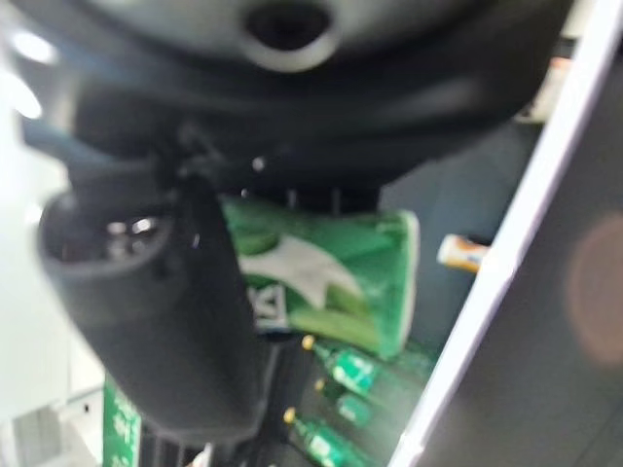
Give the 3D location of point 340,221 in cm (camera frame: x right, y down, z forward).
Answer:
(0.9, -0.7, 9.0)

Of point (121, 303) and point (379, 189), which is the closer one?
point (121, 303)

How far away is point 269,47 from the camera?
45mm

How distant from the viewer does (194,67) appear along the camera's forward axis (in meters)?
0.045

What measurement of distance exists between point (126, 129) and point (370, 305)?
0.251 ft

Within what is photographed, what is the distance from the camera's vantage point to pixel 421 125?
2.09 inches

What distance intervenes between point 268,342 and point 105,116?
78 millimetres

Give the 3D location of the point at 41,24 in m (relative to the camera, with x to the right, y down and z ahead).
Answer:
(-0.039, -0.032, 0.042)

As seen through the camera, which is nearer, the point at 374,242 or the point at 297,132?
the point at 297,132

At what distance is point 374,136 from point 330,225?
1.56 inches

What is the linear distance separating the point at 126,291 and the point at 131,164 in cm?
2.3

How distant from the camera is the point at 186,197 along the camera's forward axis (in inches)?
2.34

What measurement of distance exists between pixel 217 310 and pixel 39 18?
0.057m

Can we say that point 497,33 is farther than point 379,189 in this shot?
No

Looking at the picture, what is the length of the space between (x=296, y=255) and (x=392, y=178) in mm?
39

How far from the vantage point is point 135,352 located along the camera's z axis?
0.060 metres

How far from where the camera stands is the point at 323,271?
0.095 metres

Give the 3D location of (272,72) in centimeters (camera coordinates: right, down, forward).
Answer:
(-0.6, -2.7, 4.7)

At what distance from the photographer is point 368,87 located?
4.8cm

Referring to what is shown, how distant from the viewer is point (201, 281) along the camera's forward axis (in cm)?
6.1

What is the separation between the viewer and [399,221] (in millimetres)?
92
